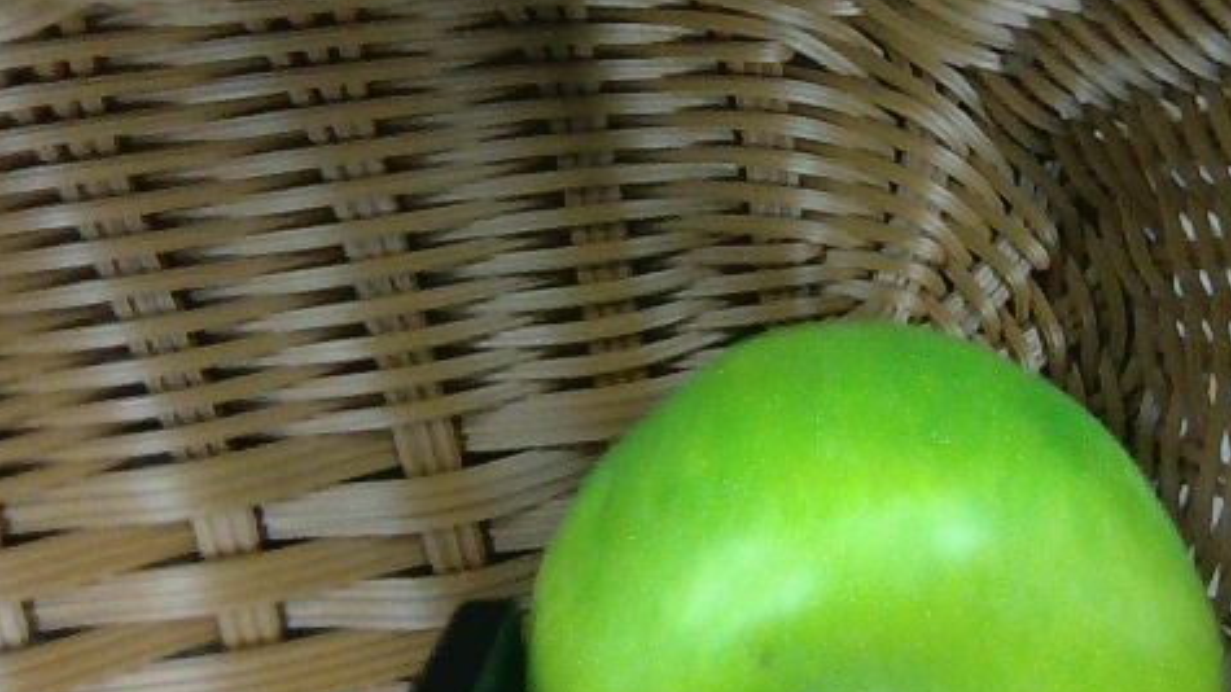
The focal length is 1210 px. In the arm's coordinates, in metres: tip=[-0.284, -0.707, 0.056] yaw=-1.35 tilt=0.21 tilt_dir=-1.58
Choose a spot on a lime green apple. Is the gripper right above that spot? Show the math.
Lime green apple: at (869, 574)
Spot straight below the gripper: (879, 620)
Gap right in the picture ≈ -0.008 m
Gap up in the picture ≈ 0.020 m
Picture right, in the arm's axes = (cos(yaw), sin(yaw)) = (cos(-1.35), sin(-1.35)) = (0.219, -0.976)
Picture up, in the arm's axes = (-sin(yaw), cos(yaw)) = (0.976, 0.219)
Move = gap right × picture right + gap up × picture up = -0.008 × (0.219, -0.976) + 0.020 × (0.976, 0.219) = (0.018, 0.012) m
New position = tip + move = (-0.284, -0.707) + (0.018, 0.012) = (-0.266, -0.695) m
Length of the move = √(0.018² + 0.012²) = 0.022 m
Lined up (within 0.02 m)? 0.022 ≥ 0.02, so no
